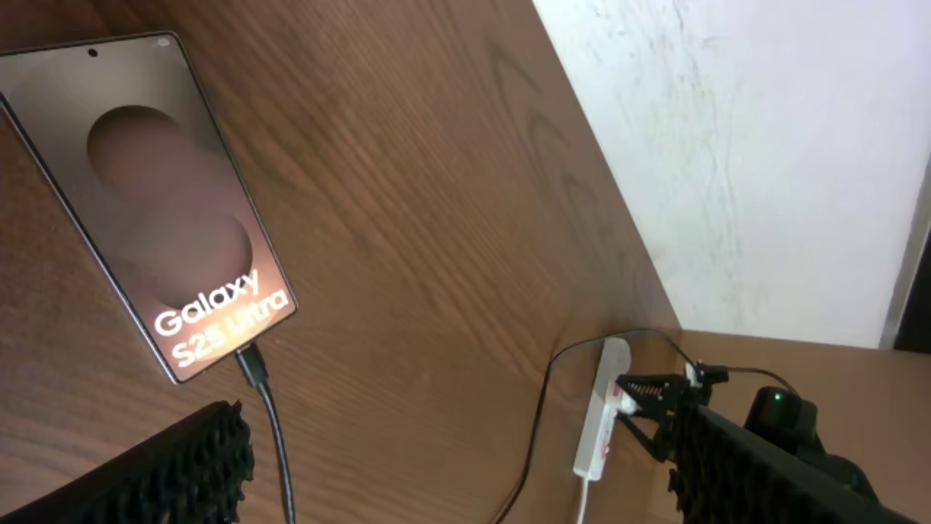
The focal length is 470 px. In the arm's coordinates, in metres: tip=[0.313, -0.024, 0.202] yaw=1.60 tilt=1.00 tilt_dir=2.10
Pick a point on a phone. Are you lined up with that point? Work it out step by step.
Phone: at (102, 96)
Spot straight below the gripper: (101, 321)
Offset right in the image ~ -0.001 m
Offset up in the image ~ 0.102 m
Image right, in the arm's axes = (cos(yaw), sin(yaw)) = (cos(1.60), sin(1.60)) = (-0.029, 1.000)
Image up, in the arm's axes = (-sin(yaw), cos(yaw)) = (-1.000, -0.029)
Move = offset right * image right + offset up * image up = -0.001 * (-0.029, 1.000) + 0.102 * (-1.000, -0.029) = (-0.102, -0.004) m
Target = tip + move = (0.313, -0.024) + (-0.102, -0.004) = (0.211, -0.028) m
Distance to move = sqrt((-0.102)**2 + (-0.004)**2) = 0.102 m
Lined up (within 0.02 m)? 0.102 >= 0.02, so no
